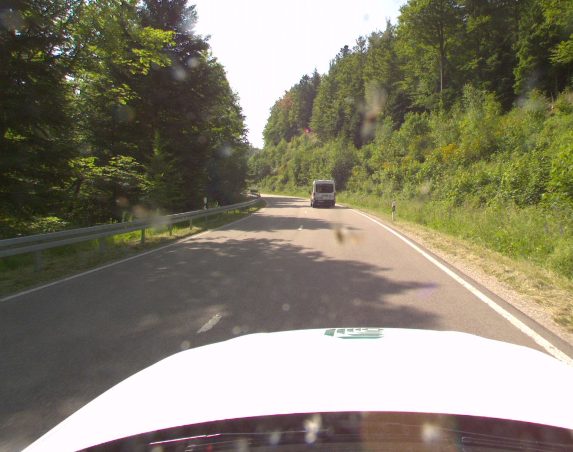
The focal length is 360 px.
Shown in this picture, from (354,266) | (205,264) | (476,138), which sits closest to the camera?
(354,266)

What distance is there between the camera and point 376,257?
8312mm

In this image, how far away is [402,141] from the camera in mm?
40604

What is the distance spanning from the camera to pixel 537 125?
74.7 feet

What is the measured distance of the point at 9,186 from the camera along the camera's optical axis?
13728mm

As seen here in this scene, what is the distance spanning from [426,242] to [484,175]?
11.6 m

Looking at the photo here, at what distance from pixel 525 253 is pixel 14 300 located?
9762mm

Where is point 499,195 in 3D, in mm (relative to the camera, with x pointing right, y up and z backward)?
(9425, 1250, -14633)

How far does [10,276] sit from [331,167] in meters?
52.0

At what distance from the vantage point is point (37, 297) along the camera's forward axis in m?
6.60

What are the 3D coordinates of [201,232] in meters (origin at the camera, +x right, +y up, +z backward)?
(-3.23, -0.18, -15.75)

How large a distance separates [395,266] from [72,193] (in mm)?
13872

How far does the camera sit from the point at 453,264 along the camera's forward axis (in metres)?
7.13

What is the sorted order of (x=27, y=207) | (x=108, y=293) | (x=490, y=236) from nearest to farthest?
(x=108, y=293)
(x=490, y=236)
(x=27, y=207)

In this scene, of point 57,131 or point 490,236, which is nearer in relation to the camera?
point 490,236

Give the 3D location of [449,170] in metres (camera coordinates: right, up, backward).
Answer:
(12.90, 4.27, -26.67)

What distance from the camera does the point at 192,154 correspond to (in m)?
26.0

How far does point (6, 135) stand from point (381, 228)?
47.1 ft

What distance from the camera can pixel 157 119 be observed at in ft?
84.6

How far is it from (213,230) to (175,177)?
10.4m

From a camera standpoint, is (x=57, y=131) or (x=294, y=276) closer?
(x=294, y=276)

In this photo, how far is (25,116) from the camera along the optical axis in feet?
46.8

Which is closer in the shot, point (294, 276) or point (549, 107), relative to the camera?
point (294, 276)
